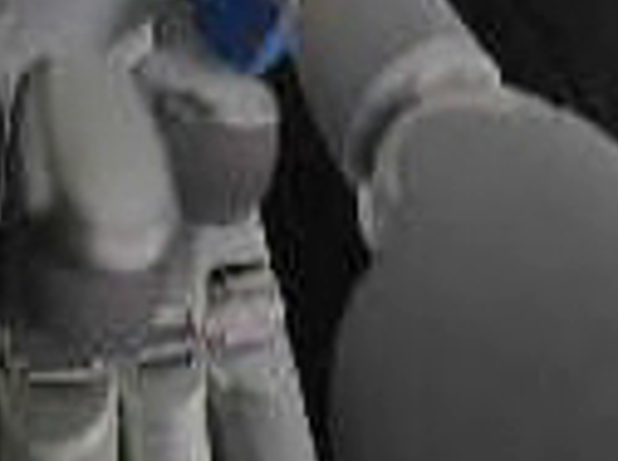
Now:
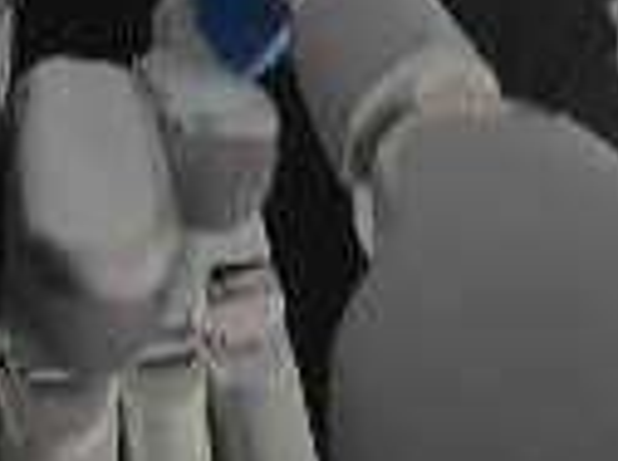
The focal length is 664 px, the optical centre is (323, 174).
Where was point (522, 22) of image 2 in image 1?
out of view
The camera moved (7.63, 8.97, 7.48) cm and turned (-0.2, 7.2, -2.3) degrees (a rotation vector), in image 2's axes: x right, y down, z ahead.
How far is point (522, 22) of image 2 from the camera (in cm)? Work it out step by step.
In image 1: out of view, so can't triangulate
Depth ≈ 125.1 cm
